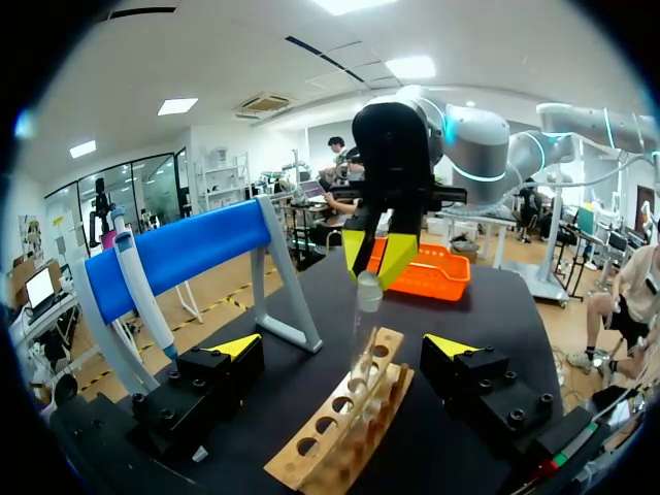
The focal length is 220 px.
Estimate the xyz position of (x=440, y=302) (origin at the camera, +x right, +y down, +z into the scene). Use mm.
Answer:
(239, 107, 474)

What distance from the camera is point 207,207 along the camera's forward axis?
373.4 centimetres

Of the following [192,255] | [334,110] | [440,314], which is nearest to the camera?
[192,255]

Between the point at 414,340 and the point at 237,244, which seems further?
the point at 414,340

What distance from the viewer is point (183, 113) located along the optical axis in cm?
246.7

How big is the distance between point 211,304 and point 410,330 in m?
2.01

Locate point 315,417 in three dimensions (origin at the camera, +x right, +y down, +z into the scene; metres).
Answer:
(-0.025, 0.159, 0.175)

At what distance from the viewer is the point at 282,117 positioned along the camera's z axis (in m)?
4.01

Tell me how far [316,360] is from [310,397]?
7.9 cm

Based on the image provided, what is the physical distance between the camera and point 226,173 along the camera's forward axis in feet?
13.45

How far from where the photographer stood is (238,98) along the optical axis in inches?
105.43

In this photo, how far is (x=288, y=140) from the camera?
5534 mm

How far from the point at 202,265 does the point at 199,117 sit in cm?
461.6

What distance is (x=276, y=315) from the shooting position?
47.7cm

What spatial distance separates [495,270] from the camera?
58.8 cm

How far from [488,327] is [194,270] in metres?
0.52

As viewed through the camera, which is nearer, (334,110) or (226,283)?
(226,283)

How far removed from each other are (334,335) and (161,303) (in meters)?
2.47

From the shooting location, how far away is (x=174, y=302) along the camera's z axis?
185.3cm

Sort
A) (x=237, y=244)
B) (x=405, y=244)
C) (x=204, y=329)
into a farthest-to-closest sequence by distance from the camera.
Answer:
1. (x=204, y=329)
2. (x=237, y=244)
3. (x=405, y=244)

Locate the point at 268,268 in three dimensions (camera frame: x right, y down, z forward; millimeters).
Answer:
(-868, 135, 2577)

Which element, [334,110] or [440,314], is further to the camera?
[334,110]

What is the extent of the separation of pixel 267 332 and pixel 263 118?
17.502 ft
